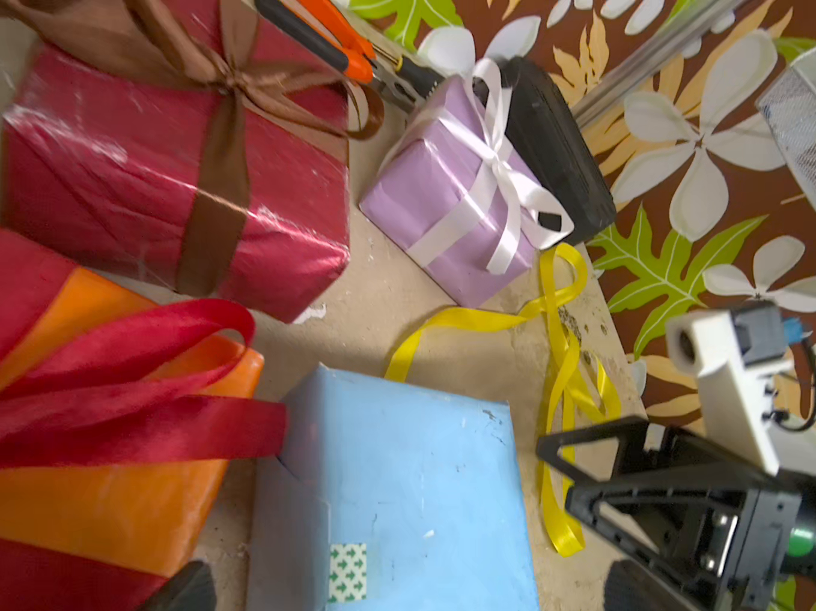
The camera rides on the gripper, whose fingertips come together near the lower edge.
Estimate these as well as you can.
depth from camera for the tied white bow at pixel (x=524, y=196)
0.34 m
From the end effector's own viewpoint, up or down to point at the tied white bow at pixel (x=524, y=196)?
Up
Forward gap along the gripper's pointing direction between gripper tips and the light blue gift box at pixel (x=392, y=471)?
0.08 m
